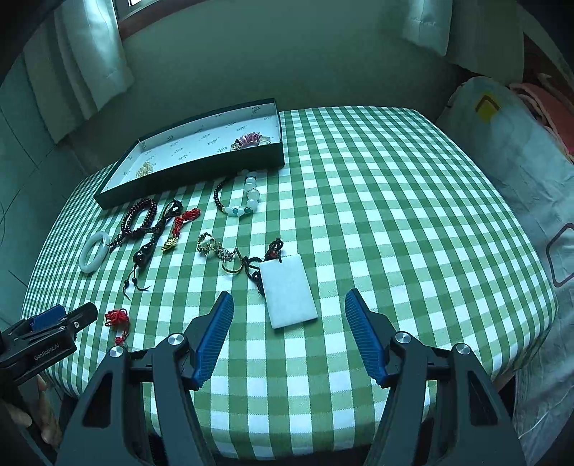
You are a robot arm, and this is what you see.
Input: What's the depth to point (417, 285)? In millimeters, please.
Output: About 160 mm from the camera.
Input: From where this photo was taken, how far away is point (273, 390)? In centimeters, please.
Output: Looks like 12 cm.
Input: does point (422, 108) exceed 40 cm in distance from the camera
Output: yes
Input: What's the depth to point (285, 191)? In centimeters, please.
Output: Maybe 24 cm.
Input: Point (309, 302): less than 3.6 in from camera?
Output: no
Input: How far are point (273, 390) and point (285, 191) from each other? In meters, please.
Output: Approximately 0.20 m.
